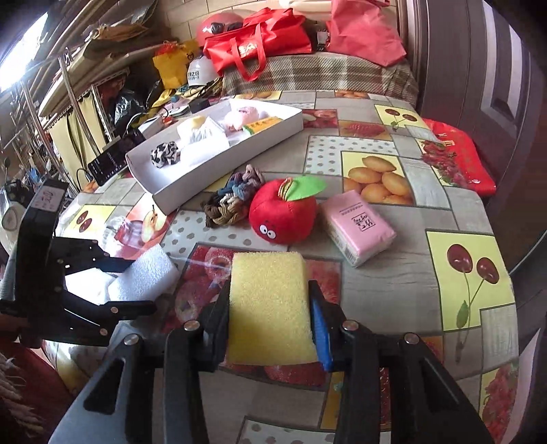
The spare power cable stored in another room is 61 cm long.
what depth is the pink tissue pack at (359, 227) at
(in centimeters) Digits only.
Answer:
18.2
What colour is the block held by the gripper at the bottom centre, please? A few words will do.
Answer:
Pale yellow
I want the depth gap: how far behind the yellow sponge at (268, 304) is the surface at (113, 147), in centimeters? Digits only.
Answer:
27.5
Tell me which of the surface at (354, 183) and the surface at (143, 337) is more distant from the lens.
Answer:
surface at (354, 183)
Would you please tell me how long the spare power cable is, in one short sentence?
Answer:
The spare power cable is 61 cm long.
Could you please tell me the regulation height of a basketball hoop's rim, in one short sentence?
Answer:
A regulation basketball rim is 10 feet, or about 3.05 metres, above the floor.
The surface at (405, 103) from the pink tissue pack at (359, 227), distance, in centimeters? Digits only.
Answer:
53.5
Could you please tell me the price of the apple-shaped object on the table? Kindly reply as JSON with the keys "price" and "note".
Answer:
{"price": null, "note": "I can't tell the price from the photo."}
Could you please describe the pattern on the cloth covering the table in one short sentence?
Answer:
It has a patchwork of squares and rectangles, some plain or dotted and others showing fruit.
